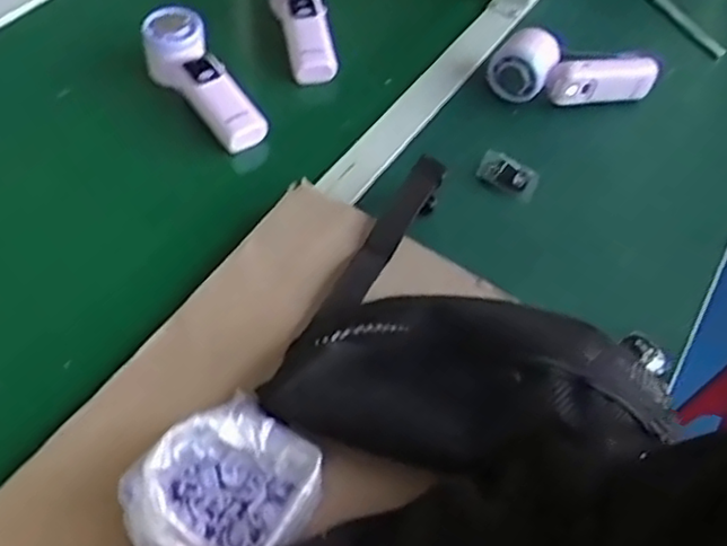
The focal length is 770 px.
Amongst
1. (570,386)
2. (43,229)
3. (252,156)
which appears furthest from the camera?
(43,229)

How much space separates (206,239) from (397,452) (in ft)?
1.181

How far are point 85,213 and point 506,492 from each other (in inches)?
20.78

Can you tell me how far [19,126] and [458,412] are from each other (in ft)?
1.762

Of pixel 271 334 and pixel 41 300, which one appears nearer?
pixel 271 334

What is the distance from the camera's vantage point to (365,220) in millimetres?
624

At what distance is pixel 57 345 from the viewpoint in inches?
32.97

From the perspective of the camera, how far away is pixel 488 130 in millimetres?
823

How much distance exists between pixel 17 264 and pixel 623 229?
0.875 m

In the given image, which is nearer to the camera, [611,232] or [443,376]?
[443,376]

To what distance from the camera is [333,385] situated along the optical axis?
0.500m

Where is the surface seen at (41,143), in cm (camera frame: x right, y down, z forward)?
(-32.0, -12.9, 76.2)

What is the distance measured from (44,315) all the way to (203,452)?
0.421m

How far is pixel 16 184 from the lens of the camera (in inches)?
30.60

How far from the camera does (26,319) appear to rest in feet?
2.702

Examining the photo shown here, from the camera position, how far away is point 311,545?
43.7 cm

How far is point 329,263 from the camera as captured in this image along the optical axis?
60.2cm

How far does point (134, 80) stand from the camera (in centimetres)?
75.5

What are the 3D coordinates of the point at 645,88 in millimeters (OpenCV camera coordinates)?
(291, -191, 792)

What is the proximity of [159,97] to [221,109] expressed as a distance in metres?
0.086

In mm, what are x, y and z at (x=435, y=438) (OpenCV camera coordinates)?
(46, 106, 491)

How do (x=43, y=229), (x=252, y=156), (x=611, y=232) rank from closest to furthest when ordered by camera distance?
(x=252, y=156)
(x=43, y=229)
(x=611, y=232)

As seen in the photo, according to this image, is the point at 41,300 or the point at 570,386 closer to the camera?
the point at 570,386
